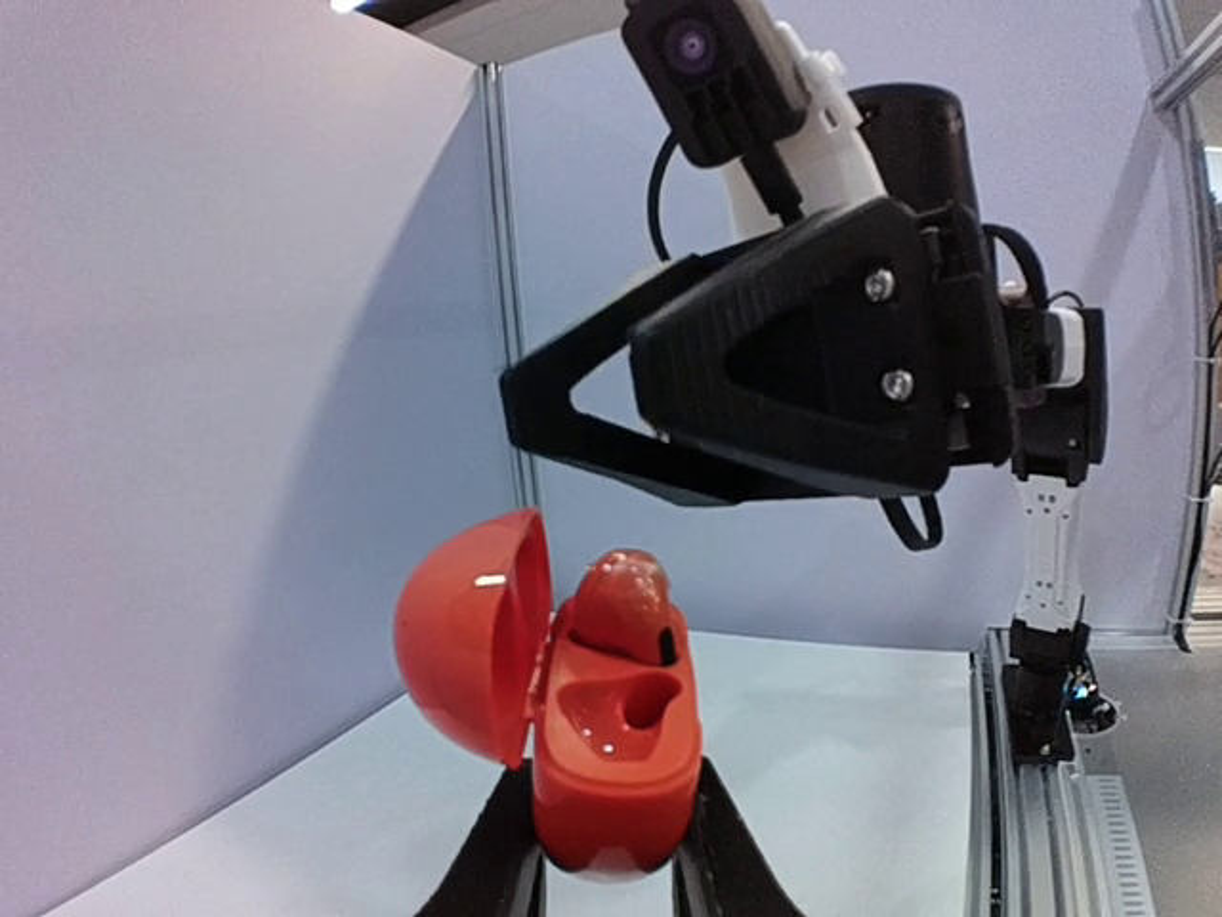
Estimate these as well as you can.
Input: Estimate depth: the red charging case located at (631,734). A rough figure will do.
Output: 7 centimeters
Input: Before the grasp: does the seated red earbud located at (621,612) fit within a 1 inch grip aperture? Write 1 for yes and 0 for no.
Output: 1
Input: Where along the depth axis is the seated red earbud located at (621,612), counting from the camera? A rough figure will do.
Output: 9 centimeters
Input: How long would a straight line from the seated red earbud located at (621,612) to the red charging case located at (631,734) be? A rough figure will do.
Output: 2 centimeters
